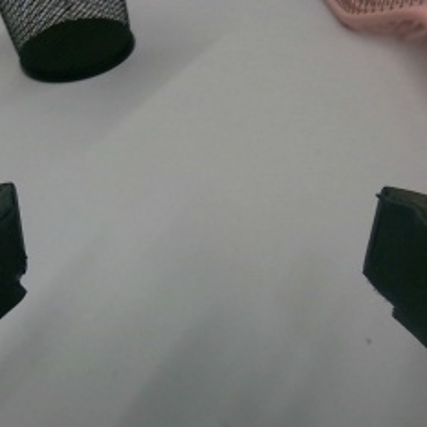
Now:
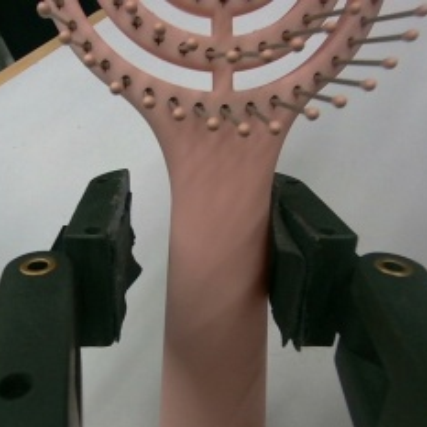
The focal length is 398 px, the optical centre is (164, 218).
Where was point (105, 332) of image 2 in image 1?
on the gripper
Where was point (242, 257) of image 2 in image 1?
out of view
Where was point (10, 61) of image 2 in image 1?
out of view
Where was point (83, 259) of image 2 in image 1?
on the gripper
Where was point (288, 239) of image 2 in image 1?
on the gripper
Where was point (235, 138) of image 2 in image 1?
out of view
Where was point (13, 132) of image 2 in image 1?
out of view
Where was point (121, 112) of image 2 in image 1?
out of view
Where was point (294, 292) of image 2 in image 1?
on the gripper
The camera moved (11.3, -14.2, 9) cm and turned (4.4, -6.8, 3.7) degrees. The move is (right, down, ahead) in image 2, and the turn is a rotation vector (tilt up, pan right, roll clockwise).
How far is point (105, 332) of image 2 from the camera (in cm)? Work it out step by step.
Same point in image 1: it moves with the camera, so can't triangulate
Estimated depth ≈ 8.4 cm
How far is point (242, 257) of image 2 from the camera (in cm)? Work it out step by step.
Same point in image 1: out of view, so can't triangulate
Estimated depth ≈ 9.0 cm
